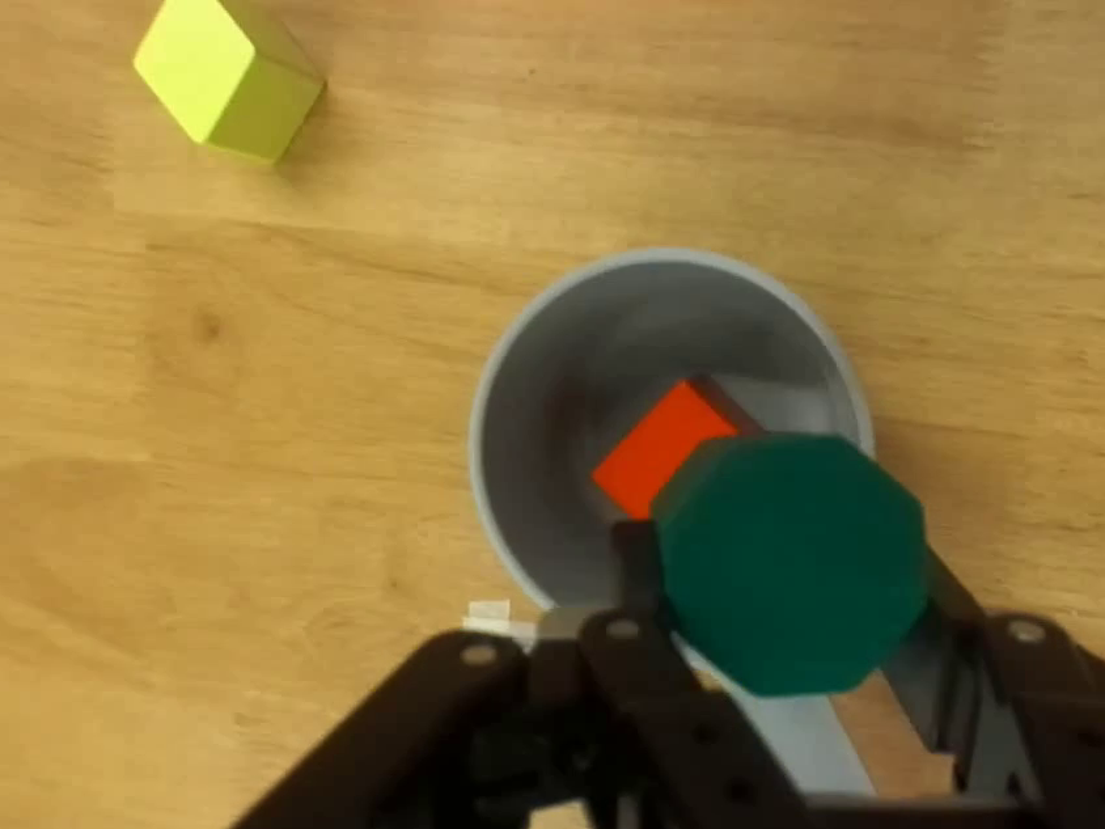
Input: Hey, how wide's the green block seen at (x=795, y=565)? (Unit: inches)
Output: 1.6 in.
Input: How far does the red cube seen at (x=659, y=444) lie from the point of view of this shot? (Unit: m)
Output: 0.224 m.
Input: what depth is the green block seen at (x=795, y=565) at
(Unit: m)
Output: 0.146 m.
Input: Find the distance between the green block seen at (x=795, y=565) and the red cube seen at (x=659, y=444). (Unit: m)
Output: 0.082 m.
